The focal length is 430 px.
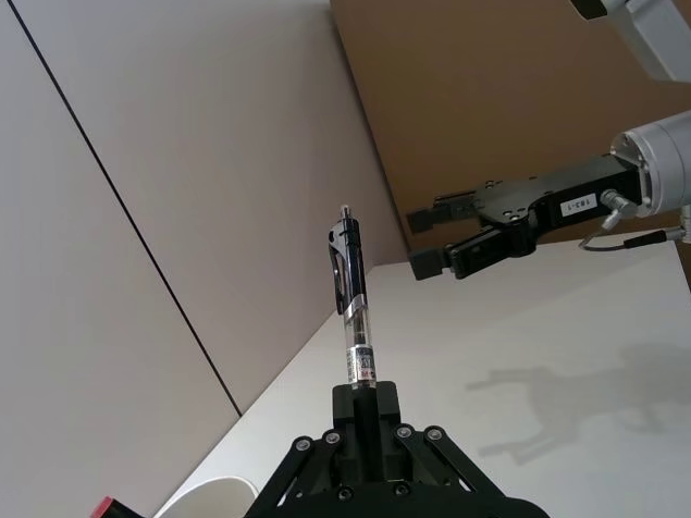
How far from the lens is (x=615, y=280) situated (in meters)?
0.579

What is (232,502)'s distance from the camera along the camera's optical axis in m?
0.315

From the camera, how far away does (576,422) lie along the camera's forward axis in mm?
390

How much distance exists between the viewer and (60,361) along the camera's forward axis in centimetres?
42.9

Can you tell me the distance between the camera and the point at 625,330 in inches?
18.98

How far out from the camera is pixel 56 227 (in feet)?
1.435

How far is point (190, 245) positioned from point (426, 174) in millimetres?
522

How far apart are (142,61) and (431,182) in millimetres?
576

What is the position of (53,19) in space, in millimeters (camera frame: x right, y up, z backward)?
(-312, 257, -454)

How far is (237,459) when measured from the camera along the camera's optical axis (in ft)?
1.639

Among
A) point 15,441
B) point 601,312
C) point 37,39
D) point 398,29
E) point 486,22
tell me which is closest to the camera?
point 15,441

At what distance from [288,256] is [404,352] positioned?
260mm

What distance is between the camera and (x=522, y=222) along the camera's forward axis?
0.256 meters

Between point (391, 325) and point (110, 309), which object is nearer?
point (110, 309)

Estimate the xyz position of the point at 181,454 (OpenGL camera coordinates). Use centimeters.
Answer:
(-20.3, -24.2, -52.5)

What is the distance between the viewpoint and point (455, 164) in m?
0.854

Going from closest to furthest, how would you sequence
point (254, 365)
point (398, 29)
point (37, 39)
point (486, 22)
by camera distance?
point (37, 39) → point (254, 365) → point (486, 22) → point (398, 29)

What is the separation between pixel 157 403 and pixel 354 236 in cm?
43.3

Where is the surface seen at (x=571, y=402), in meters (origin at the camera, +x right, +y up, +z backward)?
(0.220, -0.139, -0.413)

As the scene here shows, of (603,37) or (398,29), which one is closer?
(603,37)

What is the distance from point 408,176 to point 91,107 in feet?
2.004

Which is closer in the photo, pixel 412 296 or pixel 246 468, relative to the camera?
pixel 246 468

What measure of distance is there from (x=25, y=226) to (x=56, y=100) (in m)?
0.140
